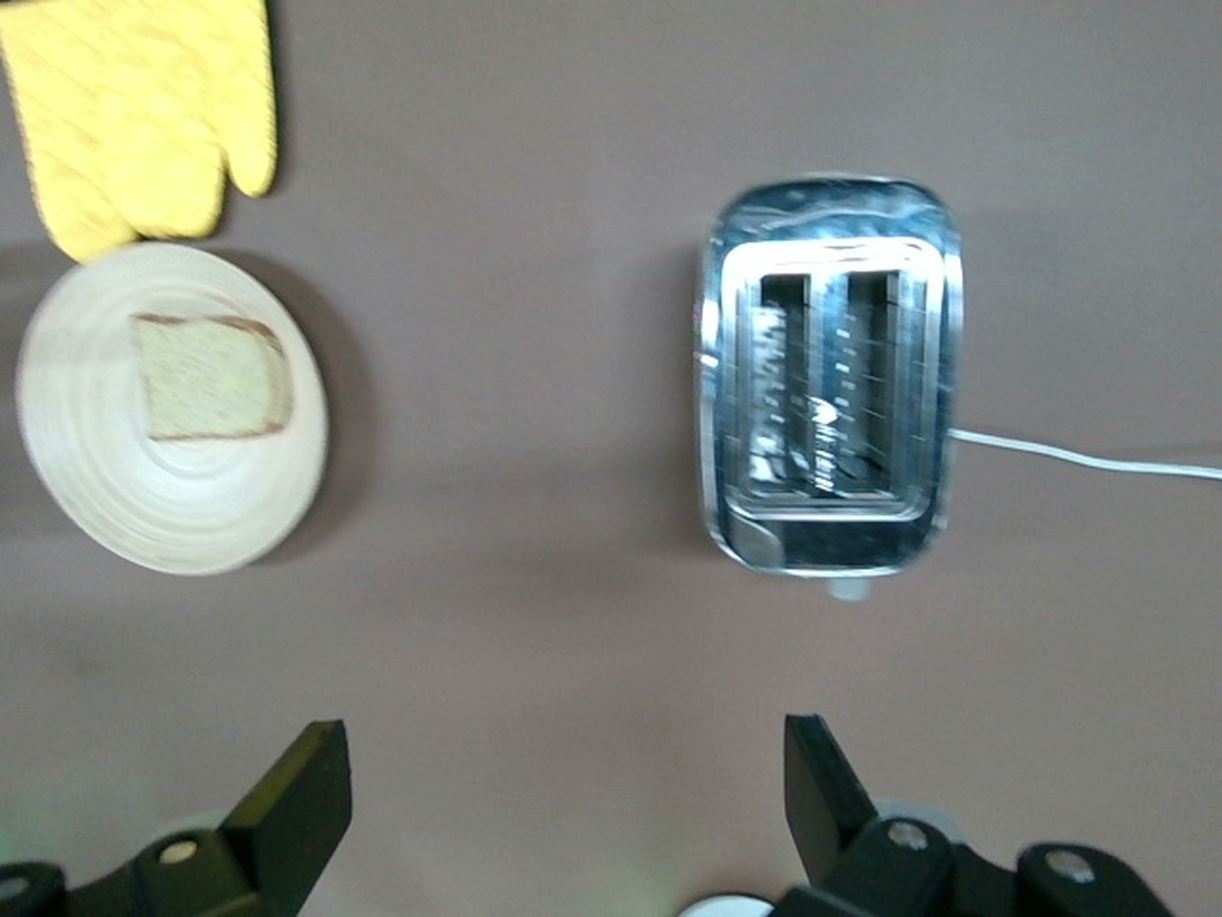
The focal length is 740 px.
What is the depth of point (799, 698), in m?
0.679
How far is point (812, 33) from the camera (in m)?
0.590
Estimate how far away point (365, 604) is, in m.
0.718
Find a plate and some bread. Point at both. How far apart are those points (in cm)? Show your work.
Plate: at (197, 507), depth ≈ 70.6 cm
Bread: at (214, 373), depth ≈ 66.3 cm
Difference across the image ≈ 13.0 cm
Depth difference = 70.6 - 66.3 = 4.3 cm
Total distance = sqrt(difference across the image^2 + depth difference^2) = sqrt(13.0^2 + 4.3^2) = 13.7 cm
